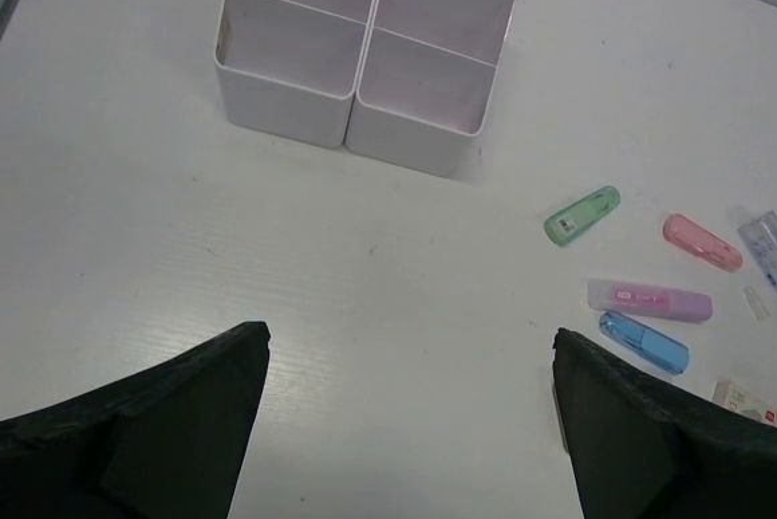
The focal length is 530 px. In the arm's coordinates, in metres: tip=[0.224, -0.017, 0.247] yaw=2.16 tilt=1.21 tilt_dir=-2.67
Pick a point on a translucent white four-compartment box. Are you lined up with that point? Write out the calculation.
Translucent white four-compartment box: at (394, 35)
Going straight down, the gripper lands at: (321, 402)
Gap right in the picture ≈ 0.023 m
Gap up in the picture ≈ 0.236 m
Picture right, in the arm's axes = (cos(yaw), sin(yaw)) = (cos(2.16), sin(2.16)) = (-0.556, 0.831)
Picture up, in the arm's axes = (-sin(yaw), cos(yaw)) = (-0.831, -0.556)
Move = gap right · picture right + gap up · picture up = 0.023 · (-0.556, 0.831) + 0.236 · (-0.831, -0.556) = (-0.209, -0.112) m
Target = tip + move = (0.224, -0.017) + (-0.209, -0.112) = (0.015, -0.129) m
Length of the move = √((-0.209)² + (-0.112)²) = 0.237 m
Lined up (within 0.02 m)? 0.237 ≥ 0.02, so no
